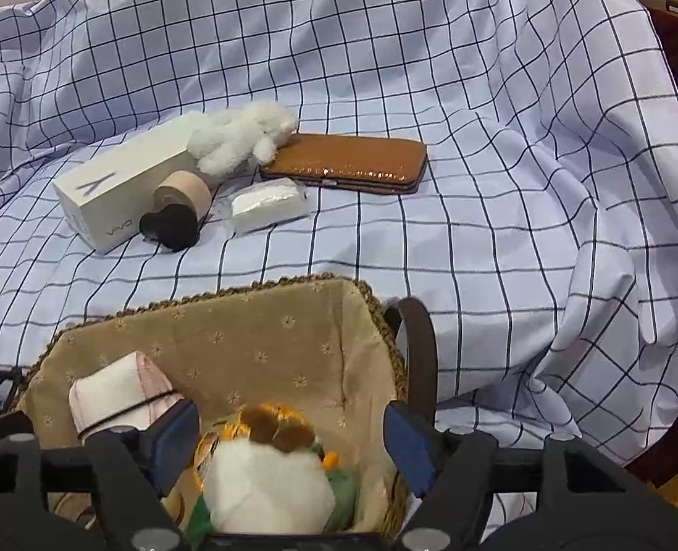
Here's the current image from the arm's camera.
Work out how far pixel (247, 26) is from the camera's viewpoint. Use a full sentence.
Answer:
Pixel (247, 26) sits 54.4 centimeters from the camera.
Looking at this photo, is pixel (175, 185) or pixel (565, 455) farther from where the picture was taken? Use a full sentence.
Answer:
As for pixel (175, 185) and pixel (565, 455), the farther away is pixel (175, 185).
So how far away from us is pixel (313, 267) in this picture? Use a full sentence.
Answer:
From the lens, pixel (313, 267) is about 32.6 centimeters away.
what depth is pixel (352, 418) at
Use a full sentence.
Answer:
Looking through the camera, pixel (352, 418) is about 29.0 centimeters away.
